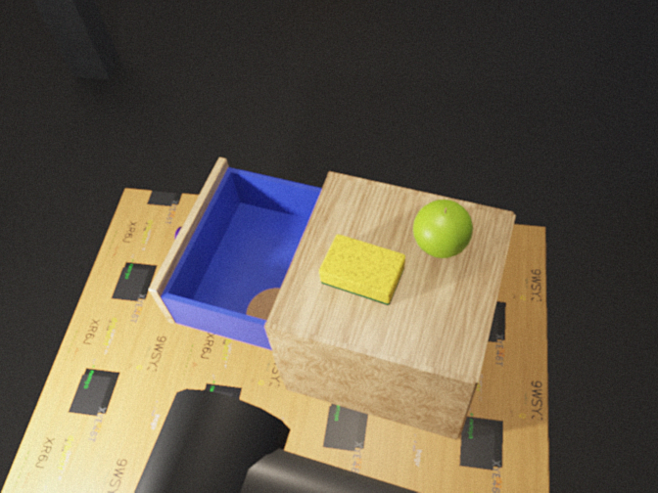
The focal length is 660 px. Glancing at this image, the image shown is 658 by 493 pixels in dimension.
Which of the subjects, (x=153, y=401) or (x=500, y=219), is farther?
(x=153, y=401)

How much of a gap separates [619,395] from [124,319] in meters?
1.40

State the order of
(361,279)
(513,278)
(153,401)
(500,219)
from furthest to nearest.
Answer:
(513,278), (153,401), (500,219), (361,279)

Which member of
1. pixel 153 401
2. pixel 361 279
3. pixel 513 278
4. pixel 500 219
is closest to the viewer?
pixel 361 279

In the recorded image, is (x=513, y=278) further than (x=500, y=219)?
Yes

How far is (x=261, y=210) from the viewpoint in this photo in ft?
3.71

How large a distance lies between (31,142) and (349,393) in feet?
6.65

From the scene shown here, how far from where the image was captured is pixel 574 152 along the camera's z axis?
7.696ft

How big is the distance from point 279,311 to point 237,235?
250 millimetres

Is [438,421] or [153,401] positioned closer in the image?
[438,421]

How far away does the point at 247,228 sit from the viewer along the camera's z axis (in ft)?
3.66

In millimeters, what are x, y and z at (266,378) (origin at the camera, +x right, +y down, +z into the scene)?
(-103, 219, 1103)

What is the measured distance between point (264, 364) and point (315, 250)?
0.889 feet

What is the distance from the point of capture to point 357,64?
2.66 meters

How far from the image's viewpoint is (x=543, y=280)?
116.5 cm

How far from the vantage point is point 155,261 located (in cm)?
124.3

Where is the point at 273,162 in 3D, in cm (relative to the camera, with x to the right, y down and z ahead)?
(-20.1, -30.4, 241.2)

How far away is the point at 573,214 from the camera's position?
2.20 metres

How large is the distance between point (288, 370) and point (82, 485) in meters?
0.37

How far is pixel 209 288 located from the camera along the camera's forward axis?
3.468 ft

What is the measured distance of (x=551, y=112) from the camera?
8.046 ft

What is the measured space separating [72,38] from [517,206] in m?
1.77

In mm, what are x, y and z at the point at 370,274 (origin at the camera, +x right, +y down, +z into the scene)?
(55, 37, 880)
